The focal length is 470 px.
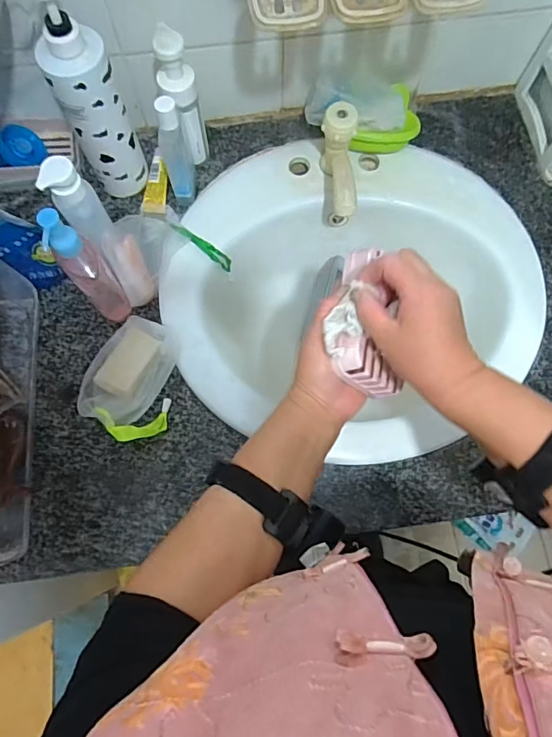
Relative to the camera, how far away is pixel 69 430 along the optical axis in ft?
1.87

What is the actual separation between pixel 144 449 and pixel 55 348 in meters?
0.17

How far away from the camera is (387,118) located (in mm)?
638

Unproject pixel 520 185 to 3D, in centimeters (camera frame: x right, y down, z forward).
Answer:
(34.7, -25.9, 67.2)

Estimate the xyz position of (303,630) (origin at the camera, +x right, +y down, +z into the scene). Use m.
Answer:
(0.013, 0.126, 0.228)

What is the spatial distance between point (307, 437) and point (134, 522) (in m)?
0.27

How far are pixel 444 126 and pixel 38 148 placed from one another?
0.57 m

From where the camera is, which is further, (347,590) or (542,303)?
(542,303)

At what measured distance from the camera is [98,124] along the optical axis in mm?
537

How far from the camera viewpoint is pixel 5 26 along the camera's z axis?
1.728 ft

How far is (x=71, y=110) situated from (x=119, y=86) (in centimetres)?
13.2

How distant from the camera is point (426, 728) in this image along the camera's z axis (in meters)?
0.16

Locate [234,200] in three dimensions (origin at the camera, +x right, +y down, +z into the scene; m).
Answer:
(-0.058, -0.233, 0.660)

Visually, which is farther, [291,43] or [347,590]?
[291,43]

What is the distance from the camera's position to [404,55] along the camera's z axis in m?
0.64

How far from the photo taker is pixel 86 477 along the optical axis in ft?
1.81

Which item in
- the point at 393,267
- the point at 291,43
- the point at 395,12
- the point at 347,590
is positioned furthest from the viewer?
the point at 291,43

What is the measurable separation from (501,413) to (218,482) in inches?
8.53

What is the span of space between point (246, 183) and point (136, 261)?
200 millimetres

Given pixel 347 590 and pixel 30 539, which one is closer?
pixel 347 590

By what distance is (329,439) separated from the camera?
0.40 metres

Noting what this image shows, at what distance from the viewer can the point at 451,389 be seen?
34.6 centimetres

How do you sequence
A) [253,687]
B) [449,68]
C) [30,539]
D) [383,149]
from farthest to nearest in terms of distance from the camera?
1. [449,68]
2. [383,149]
3. [30,539]
4. [253,687]
